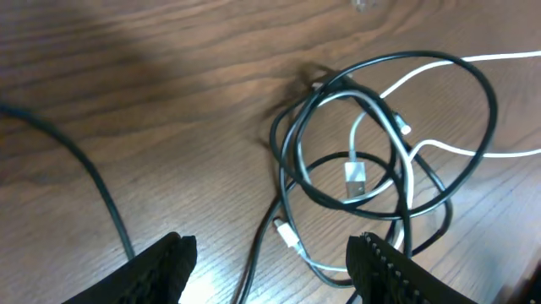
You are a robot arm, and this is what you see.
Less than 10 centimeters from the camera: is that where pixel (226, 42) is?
No.
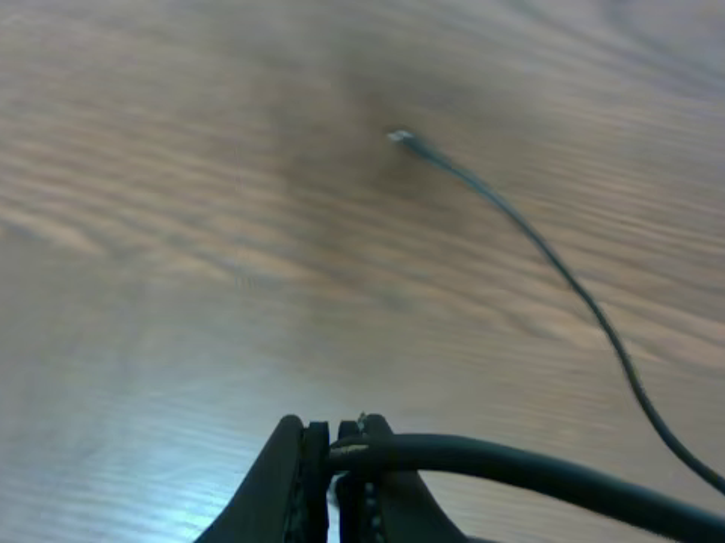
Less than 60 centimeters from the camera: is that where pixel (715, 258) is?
Yes.
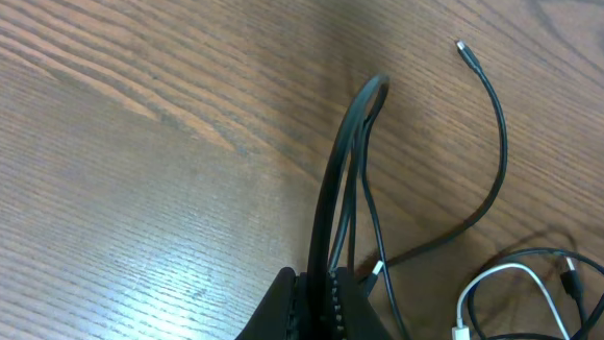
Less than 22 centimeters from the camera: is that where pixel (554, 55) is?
No.
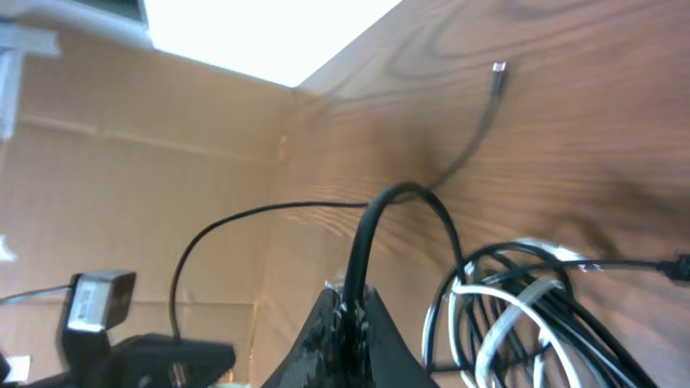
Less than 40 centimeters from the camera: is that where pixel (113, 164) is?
No.
